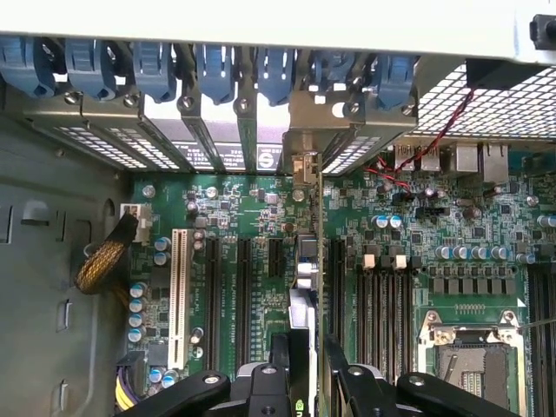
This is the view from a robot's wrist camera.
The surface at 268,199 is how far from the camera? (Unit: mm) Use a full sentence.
In this image, the depth of the surface at 268,199 is roughly 234 millimetres.
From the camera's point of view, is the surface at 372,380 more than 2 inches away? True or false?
true
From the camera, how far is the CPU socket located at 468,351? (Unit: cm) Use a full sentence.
Looking through the camera, the CPU socket located at 468,351 is about 23.2 centimetres away.
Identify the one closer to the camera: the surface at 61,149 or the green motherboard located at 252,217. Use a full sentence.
In this photo, of the surface at 61,149 and the green motherboard located at 252,217, the one closer to the camera is the surface at 61,149.
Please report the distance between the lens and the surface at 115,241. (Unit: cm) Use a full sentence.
In this image, the depth of the surface at 115,241 is roughly 16.4 centimetres.
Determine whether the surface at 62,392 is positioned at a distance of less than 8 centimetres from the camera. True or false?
false
